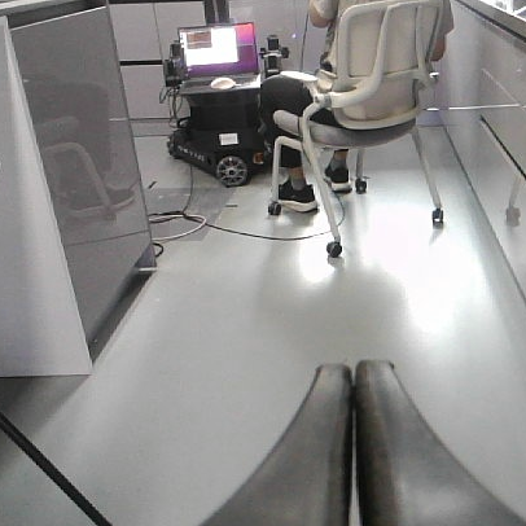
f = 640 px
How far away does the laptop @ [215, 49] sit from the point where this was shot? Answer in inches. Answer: 120.2
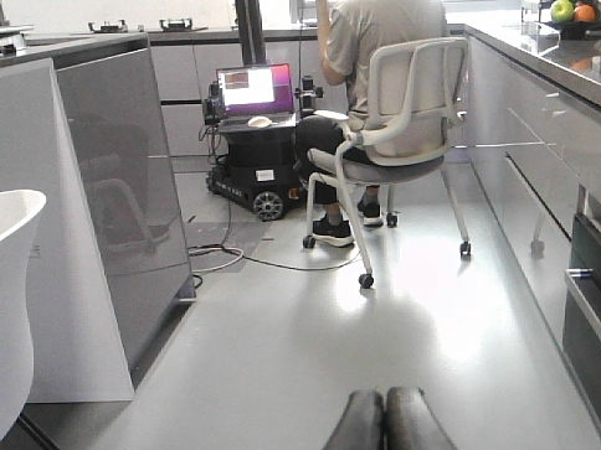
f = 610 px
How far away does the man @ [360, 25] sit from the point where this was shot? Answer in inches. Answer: 81.0
